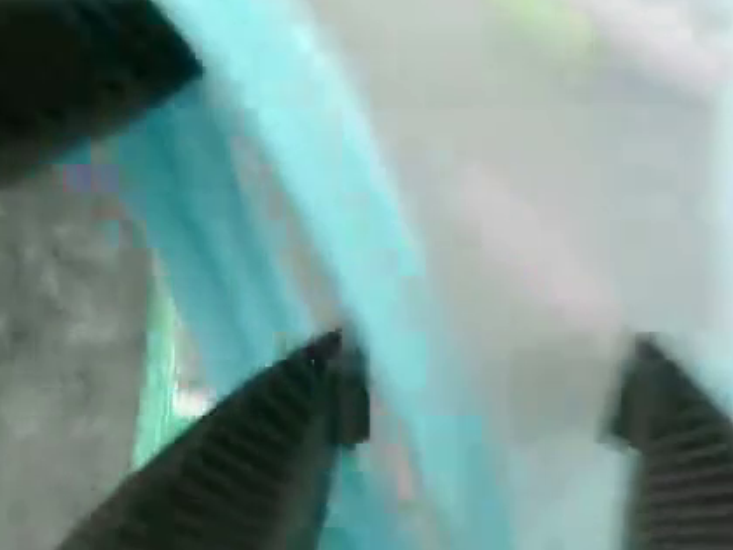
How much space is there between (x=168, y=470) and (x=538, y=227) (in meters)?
0.11

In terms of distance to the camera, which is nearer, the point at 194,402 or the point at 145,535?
the point at 145,535

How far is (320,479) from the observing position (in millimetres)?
107

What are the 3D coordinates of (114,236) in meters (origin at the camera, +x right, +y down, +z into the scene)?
(-0.059, -0.009, 0.191)

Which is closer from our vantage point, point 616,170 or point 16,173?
point 16,173

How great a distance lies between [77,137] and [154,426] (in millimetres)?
107

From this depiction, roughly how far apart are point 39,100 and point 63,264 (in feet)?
0.32

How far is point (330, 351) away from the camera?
0.412ft

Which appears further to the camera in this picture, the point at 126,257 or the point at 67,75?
the point at 126,257

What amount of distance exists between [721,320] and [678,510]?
0.14 meters

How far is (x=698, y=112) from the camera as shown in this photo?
20.6cm

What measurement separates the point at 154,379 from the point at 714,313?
147 mm

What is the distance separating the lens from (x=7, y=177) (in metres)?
0.10

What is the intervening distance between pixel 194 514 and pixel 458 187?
10.7 cm

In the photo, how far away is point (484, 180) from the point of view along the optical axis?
0.591 feet

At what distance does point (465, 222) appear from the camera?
0.582ft

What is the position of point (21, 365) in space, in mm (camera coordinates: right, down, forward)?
(-77, 20, 188)

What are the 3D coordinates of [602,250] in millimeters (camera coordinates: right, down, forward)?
(59, -6, 191)

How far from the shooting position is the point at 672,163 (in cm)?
20.2

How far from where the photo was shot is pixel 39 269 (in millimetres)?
188

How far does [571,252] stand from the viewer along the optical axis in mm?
186
